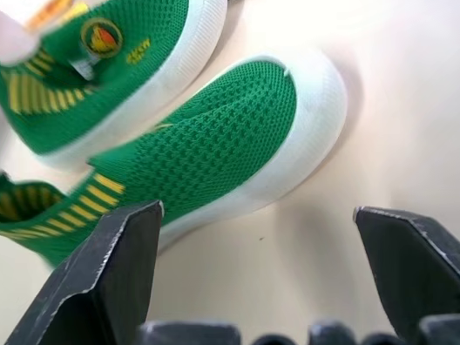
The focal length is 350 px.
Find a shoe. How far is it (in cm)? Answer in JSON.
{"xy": [101, 73], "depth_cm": 21.2}
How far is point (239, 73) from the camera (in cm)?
15.3
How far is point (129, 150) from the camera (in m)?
0.14
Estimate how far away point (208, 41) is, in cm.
18.9
